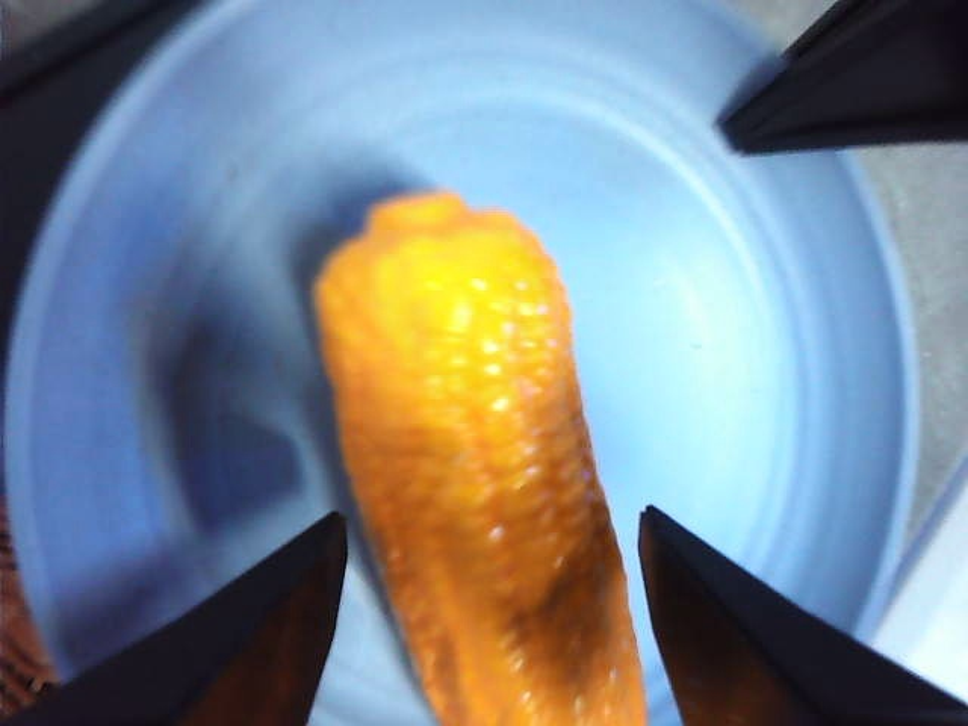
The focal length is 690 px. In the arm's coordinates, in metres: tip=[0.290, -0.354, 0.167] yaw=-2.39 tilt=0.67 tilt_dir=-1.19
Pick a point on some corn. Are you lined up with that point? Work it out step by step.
Corn: pixel (471, 484)
Spot straight below the gripper: (494, 529)
Error right in the image ≈ -0.005 m
Error up in the image ≈ 0.008 m
Image right, in the arm's axes = (cos(yaw), sin(yaw)) = (cos(-2.39), sin(-2.39)) = (-0.731, -0.683)
Image up, in the arm's axes = (-sin(yaw), cos(yaw)) = (0.683, -0.731)
Move = error right × image right + error up × image up = -0.005 × (-0.731, -0.683) + 0.008 × (0.683, -0.731) = (0.009, -0.002) m
New position = tip + move = (0.290, -0.354) + (0.009, -0.002) = (0.299, -0.356) m
Length of the move = √(0.009² + (-0.002)²) = 0.009 m
Lined up (within 0.02 m)? 0.009 < 0.02, so yes
